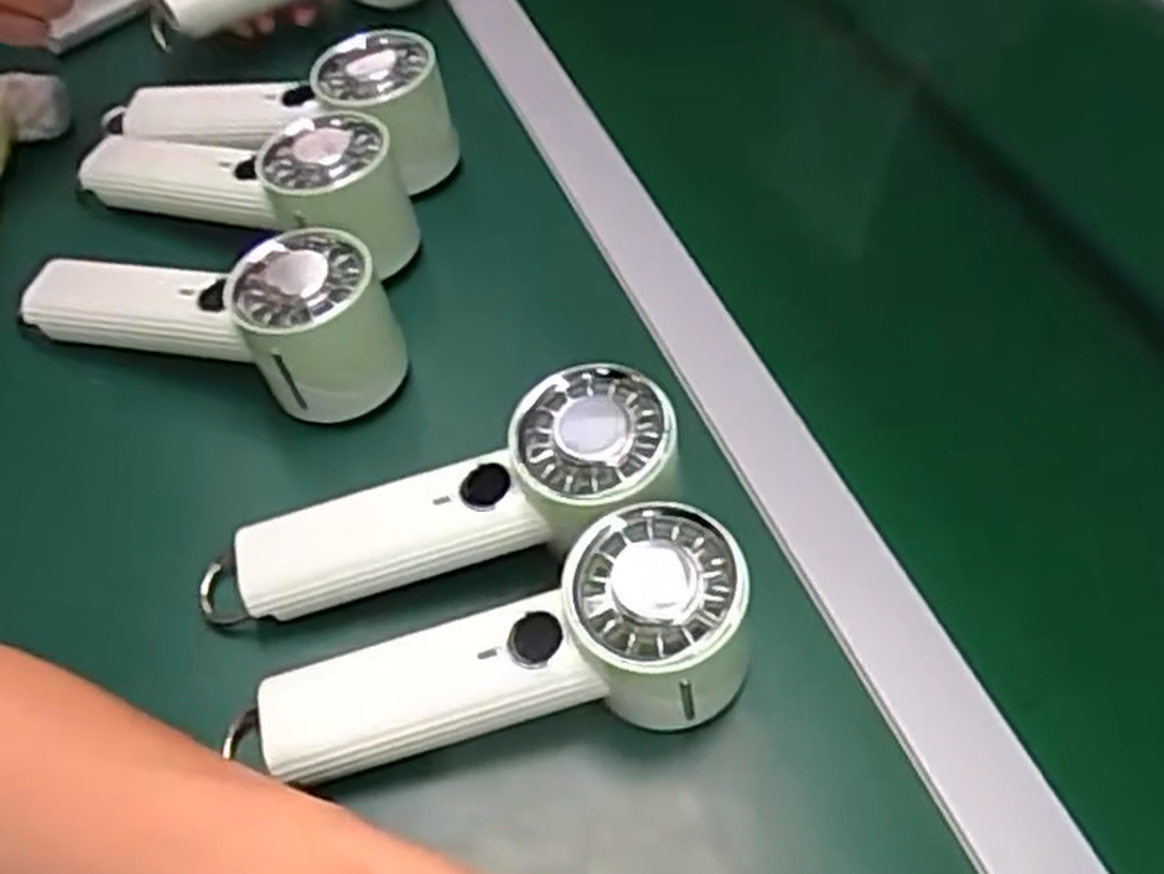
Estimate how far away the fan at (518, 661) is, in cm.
37.5
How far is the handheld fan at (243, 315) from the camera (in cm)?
47.2
